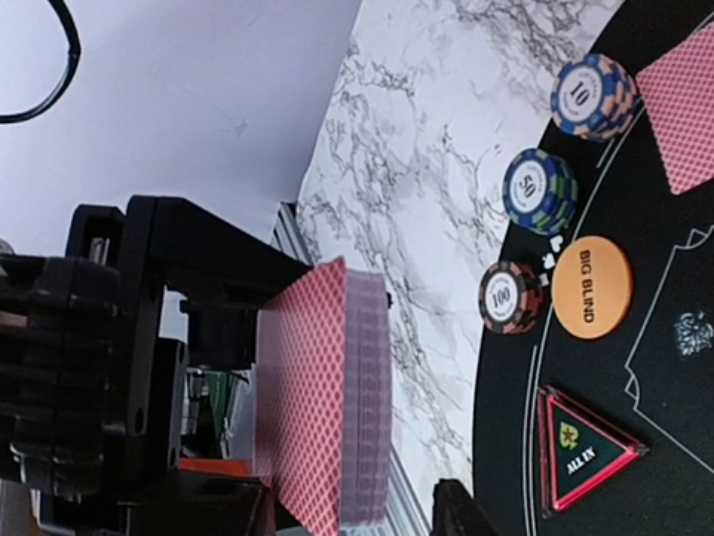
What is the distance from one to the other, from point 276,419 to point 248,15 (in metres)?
0.52

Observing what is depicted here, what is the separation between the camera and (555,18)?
10.17 inches

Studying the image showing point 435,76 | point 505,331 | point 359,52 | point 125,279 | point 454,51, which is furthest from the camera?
point 359,52

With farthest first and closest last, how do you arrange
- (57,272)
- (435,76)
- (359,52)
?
(359,52) > (435,76) > (57,272)

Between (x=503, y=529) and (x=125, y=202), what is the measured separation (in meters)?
0.61

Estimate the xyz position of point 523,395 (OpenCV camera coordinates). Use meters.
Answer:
(0.091, 0.071, 0.267)

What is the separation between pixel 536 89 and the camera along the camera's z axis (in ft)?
0.90

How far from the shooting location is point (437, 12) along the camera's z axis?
375 millimetres

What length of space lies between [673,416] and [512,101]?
202 mm

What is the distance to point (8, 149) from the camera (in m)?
0.55

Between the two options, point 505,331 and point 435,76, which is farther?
point 435,76

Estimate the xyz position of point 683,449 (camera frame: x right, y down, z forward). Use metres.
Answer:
(0.135, 0.076, 0.174)

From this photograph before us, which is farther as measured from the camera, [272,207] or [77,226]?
[272,207]

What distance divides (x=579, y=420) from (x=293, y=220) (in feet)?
1.63

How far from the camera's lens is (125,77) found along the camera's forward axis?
543 millimetres

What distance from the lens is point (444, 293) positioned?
1.142 ft

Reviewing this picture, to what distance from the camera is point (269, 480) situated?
15.2cm

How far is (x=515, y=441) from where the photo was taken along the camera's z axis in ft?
0.88

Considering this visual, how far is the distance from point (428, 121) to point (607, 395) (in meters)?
0.25

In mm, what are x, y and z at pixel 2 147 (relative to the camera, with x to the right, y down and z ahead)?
(-463, -152, 545)

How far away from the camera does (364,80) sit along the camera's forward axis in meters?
0.49

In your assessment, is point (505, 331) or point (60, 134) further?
point (60, 134)

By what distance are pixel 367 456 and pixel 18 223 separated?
2.351ft
